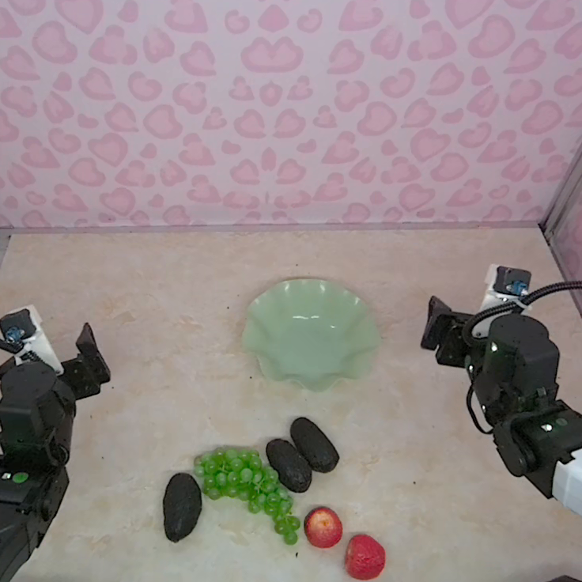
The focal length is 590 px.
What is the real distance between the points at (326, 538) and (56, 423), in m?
0.41
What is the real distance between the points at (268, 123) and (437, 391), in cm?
55.5
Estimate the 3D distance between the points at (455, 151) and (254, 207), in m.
0.41
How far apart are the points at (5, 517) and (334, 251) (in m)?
0.81
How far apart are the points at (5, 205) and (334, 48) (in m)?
0.72
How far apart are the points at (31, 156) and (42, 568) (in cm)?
71.9
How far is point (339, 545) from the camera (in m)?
0.83
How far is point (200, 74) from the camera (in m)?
1.01
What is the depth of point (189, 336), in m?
1.07
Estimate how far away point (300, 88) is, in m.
1.03
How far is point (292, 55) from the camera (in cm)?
98.2
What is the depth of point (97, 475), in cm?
93.0
